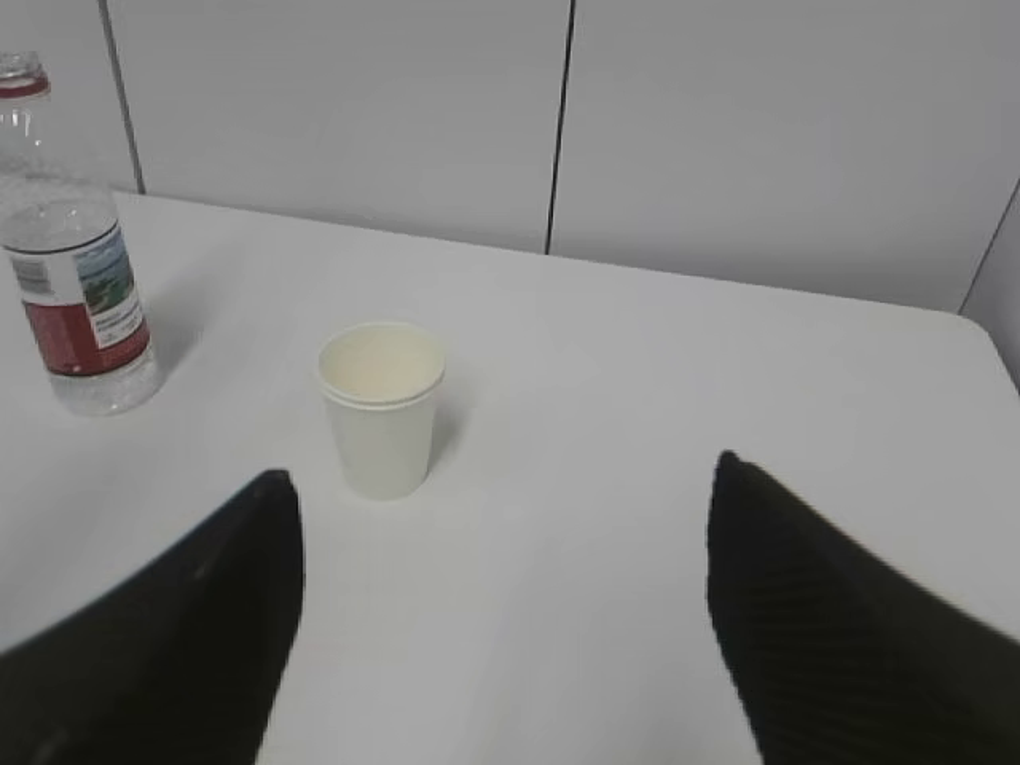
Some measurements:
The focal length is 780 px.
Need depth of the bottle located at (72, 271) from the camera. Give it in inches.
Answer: roughly 18.0 in
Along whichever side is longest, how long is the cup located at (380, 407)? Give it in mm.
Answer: roughly 108 mm
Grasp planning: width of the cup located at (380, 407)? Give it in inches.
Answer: roughly 2.5 in
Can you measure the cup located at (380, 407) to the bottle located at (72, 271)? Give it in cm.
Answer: roughly 20.2 cm
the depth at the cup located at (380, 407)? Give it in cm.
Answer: roughly 42.0 cm
